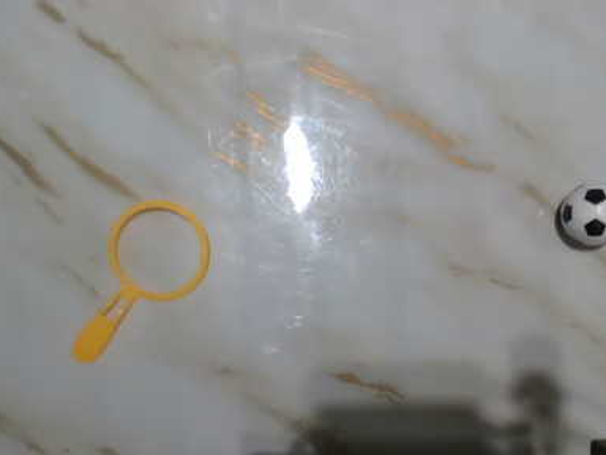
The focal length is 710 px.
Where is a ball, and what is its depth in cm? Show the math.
Pixel: (592, 207)
Edge pixels: (593, 184), (593, 245)
Size in pixels = 245 − 184 = 61 px
Actual size ≈ 3.4 cm
Distance = focal length × actual size ÷ size in pixels = 710 × 3.4 ÷ 61 = 39.6 cm
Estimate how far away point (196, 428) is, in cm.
43.0
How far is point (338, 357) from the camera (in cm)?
42.7
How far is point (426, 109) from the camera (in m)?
0.425
